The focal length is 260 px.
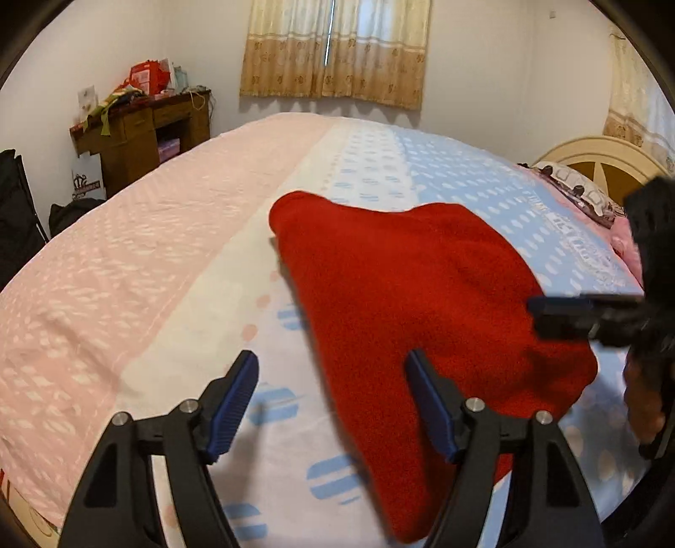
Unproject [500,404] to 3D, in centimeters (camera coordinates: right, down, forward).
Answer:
(8.7, 6.0, 10.0)

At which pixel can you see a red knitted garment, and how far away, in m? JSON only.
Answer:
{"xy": [418, 295], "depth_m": 0.128}

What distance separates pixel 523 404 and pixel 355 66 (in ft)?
7.36

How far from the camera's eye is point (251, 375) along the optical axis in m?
0.10

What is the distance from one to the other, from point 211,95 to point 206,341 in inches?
100.26

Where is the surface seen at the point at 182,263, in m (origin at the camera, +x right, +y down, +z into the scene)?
(-0.133, -0.022, 0.205)

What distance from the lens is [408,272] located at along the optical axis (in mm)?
143

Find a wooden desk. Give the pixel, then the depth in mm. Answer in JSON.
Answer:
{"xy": [139, 127], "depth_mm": 1020}

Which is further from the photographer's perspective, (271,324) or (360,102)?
(360,102)

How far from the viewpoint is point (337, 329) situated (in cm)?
12.8

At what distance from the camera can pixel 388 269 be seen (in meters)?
0.14

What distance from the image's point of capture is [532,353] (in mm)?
101

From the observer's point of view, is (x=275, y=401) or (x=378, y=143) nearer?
(x=275, y=401)

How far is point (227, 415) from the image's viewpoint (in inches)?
2.80

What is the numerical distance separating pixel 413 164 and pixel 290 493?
2.053 feet

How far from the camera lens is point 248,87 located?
1.60m

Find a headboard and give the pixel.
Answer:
(598,165)

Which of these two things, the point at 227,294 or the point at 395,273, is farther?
the point at 227,294

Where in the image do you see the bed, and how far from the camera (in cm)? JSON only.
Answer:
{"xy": [126, 261], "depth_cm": 19.8}

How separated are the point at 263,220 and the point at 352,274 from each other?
17.6 cm

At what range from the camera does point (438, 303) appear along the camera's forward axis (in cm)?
12.5
